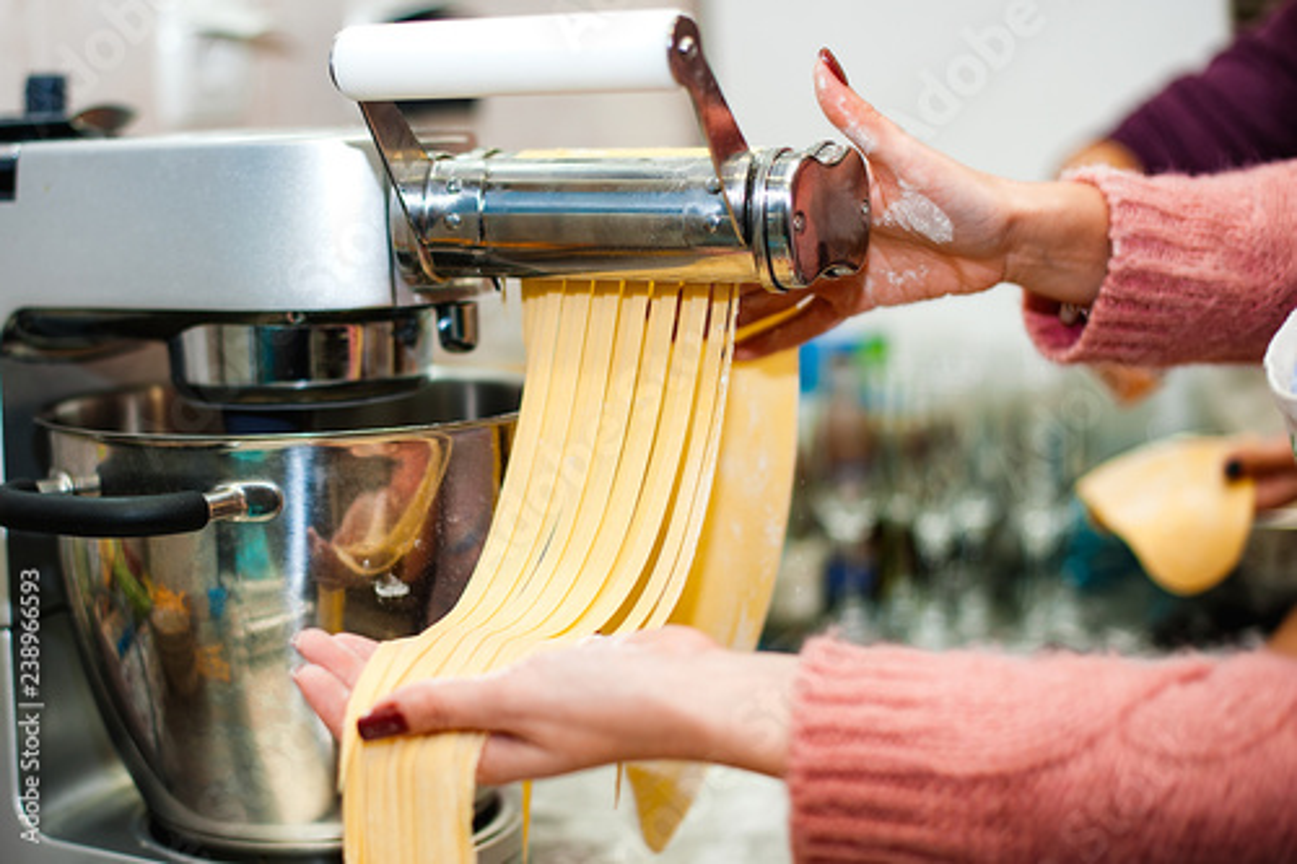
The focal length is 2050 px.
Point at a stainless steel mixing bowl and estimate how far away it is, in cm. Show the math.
Position in the image: (263, 582)
Endpoints: (133, 774), (444, 380)
Size in the image = √((444 - 133)² + (774 - 380)²) = 502 px
Physical size ≈ 23.0 cm
Distance = focal length × physical size / size in the image = 2050 × 23.0 / 502 = 93.9 cm
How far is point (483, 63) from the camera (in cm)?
87.4
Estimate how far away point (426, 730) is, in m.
0.849
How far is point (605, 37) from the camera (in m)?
0.845
